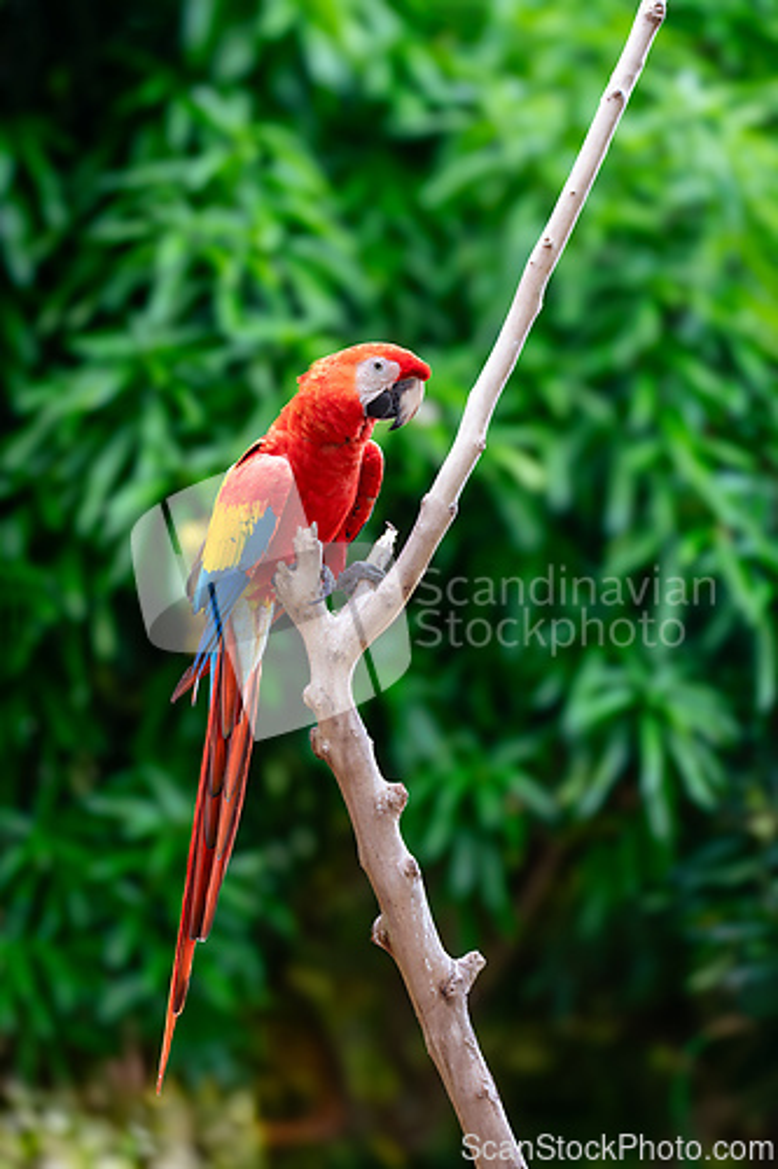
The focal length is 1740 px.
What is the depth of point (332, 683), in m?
1.685
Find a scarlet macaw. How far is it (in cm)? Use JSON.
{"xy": [241, 583], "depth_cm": 174.6}
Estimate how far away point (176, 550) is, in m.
1.934
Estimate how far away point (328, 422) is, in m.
1.749
